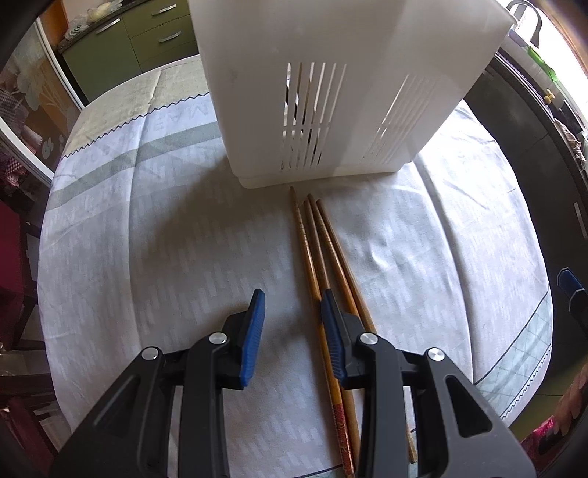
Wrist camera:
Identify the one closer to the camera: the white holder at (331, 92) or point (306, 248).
The white holder at (331, 92)
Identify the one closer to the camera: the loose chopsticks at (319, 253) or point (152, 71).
The loose chopsticks at (319, 253)
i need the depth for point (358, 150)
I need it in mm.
~128 mm
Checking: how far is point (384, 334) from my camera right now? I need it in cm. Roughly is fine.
~13 cm
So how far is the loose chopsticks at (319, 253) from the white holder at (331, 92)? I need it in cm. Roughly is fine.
~9 cm
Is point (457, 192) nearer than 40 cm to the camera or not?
Yep
